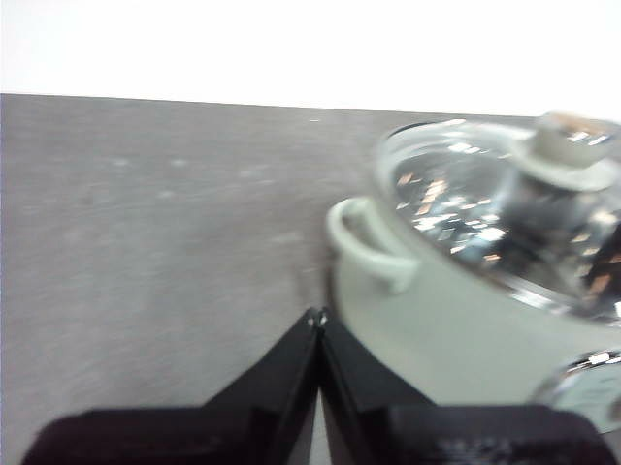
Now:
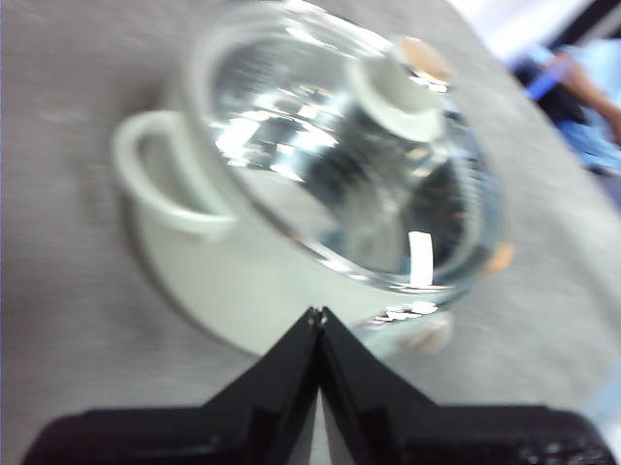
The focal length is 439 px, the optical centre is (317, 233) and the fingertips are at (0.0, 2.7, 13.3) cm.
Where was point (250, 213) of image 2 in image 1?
[432, 255]
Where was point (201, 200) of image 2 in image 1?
[389, 251]
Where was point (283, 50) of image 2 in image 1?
[447, 160]
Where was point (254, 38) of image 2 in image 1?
[422, 153]
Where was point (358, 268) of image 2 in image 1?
[556, 296]
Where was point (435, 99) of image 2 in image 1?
[598, 150]
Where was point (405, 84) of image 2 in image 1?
[564, 144]
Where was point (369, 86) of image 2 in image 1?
[530, 156]
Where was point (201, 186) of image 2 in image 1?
[388, 242]
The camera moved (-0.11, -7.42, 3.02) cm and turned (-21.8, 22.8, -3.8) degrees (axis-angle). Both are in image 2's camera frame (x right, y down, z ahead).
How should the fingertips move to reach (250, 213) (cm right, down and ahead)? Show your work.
Same point in image 1: (432, 255)
Lens distortion: small
With the camera's turn undone = (432, 255) rotated by (21.8, -22.8, 3.8) degrees = (258, 84)
Shift in y = 84 - 213 = -129 px
Pixels from centre = 84 - 233 = -149 px
Depth = (focal length * move down - pixels from centre * move ahead) / shift = (439 * (-7.42) - (-149) * 3.02) / (-129) = (-3257.38 - (-449.98)) / (-129) = -2807.4 / (-129) = 21.8 cm
Right of the camera = (x - centre x) * depth / focal length = (250 - 317) * 21.8 / 439 = -3.3 cm
Down from the camera = (y - centre y) * depth / focal length = (213 - 233) * 21.8 / 439 = -1.0 cm
Offset = (right, down, depth) - fingertips = (-3.3, -1.0, 21.8) - (0.0, 2.7, 13.3) = (-3.3, -3.7, 8.5) cm
Between the fingers? no
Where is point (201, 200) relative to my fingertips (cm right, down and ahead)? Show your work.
Same point in image 1: (389, 251)
Lens distortion: small
With the camera's turn undone = (389, 251) rotated by (21.8, -22.8, 3.8) degrees = (213, 74)
Shift in y = 74 - 200 = -126 px
Pixels from centre = 74 - 233 = -159 px
Depth = (focal length * move down - pixels from centre * move ahead) / shift = (439 * (-7.42) - (-159) * 3.02) / (-126) = (-3257.38 - (-480.18)) / (-126) = -2777.2 / (-126) = 22.0 cm
Right of the camera = (x - centre x) * depth / focal length = (201 - 317) * 22.0 / 439 = -5.8 cm
Down from the camera = (y - centre y) * depth / focal length = (200 - 233) * 22.0 / 439 = -1.7 cm
Offset = (right, down, depth) - fingertips = (-5.8, -1.7, 22.0) - (0.0, 2.7, 13.3) = (-5.8, -4.4, 8.7) cm
Between the fingers? no
